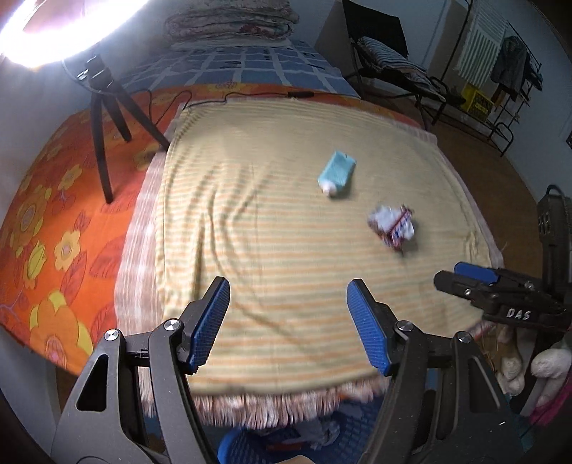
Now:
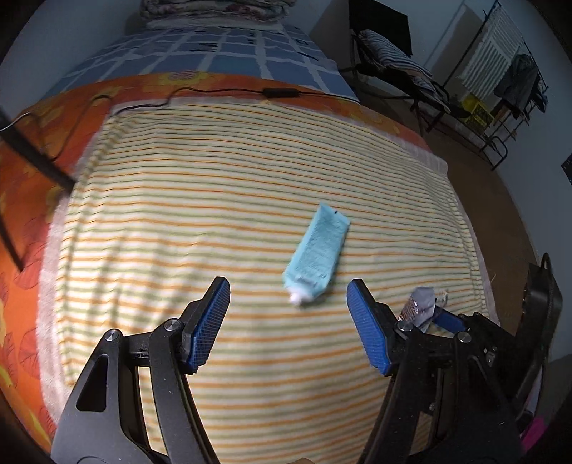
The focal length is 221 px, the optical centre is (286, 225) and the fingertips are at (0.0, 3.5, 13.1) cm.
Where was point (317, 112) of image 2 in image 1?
[328, 104]
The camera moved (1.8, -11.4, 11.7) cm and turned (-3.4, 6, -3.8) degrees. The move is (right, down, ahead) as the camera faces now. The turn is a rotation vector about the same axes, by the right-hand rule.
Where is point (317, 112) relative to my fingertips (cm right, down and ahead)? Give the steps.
Same point in image 1: (328, 104)
Lens distortion: too large to triangulate
Depth by eye ≈ 29.8 cm
Right of the camera ≈ 4.6 cm
Down from the camera ≈ -16.9 cm
From the fingertips = (right, down, depth) − fingertips = (4.6, -16.9, 29.8) − (0.0, 3.5, 13.1) = (4.6, -20.4, 16.7) cm
Between the fingers? no
